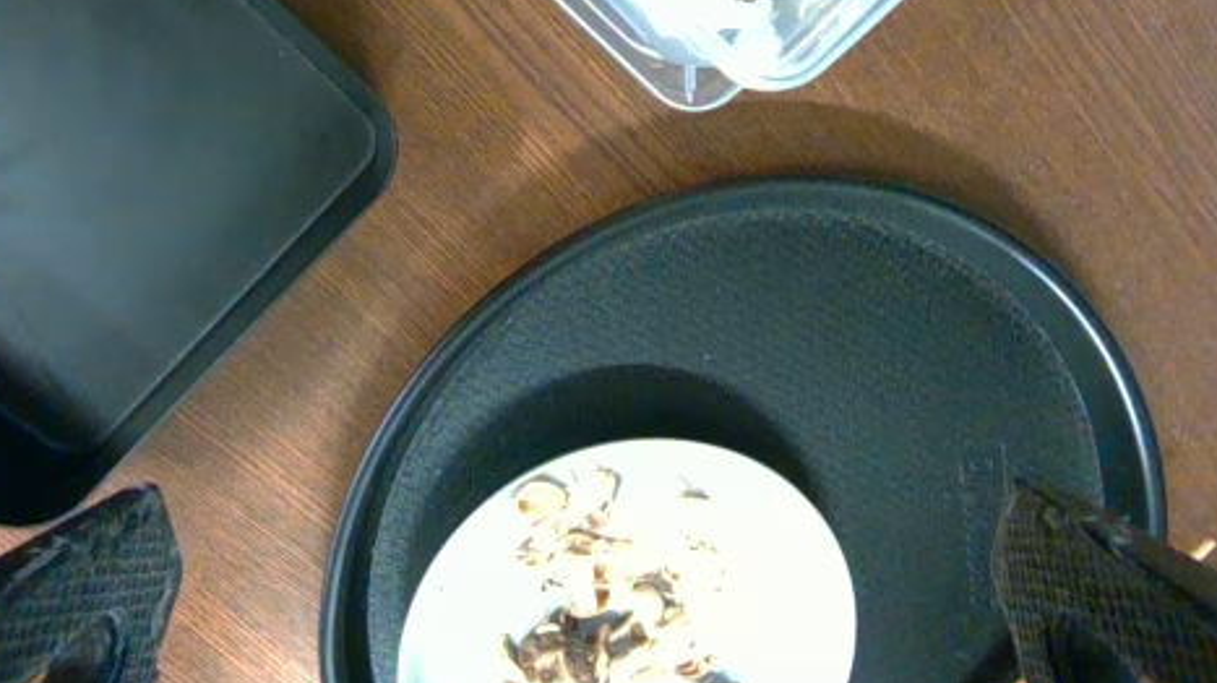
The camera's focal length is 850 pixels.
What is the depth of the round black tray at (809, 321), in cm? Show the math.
Real size: about 33.3 cm
Edge pixels: (375, 439), (1149, 434)
Apparent size = sqrt((1149 - 375)^2 + (439 - 434)^2) = 774 px
Distance = focal length * real size / apparent size = 850 * 33.3 / 774 = 36.6 cm
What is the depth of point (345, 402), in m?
0.322
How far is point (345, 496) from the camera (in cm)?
32.8
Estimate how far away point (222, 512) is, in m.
0.320
